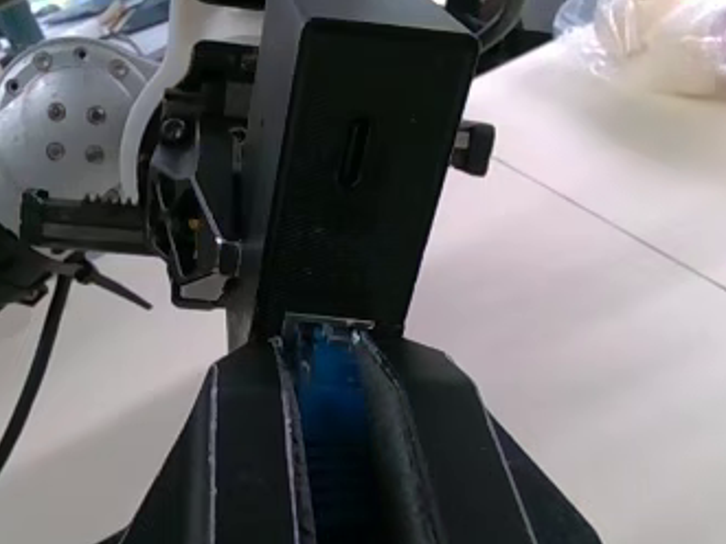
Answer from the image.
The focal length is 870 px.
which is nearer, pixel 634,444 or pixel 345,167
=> Pixel 345,167
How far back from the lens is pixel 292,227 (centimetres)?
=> 10.5 cm
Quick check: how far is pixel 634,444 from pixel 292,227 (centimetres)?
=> 28.1 cm
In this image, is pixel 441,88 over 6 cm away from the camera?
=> Yep
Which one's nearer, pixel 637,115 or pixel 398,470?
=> Pixel 398,470
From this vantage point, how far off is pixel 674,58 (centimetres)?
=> 56.6 cm
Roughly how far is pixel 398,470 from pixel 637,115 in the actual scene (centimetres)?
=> 53.8 cm
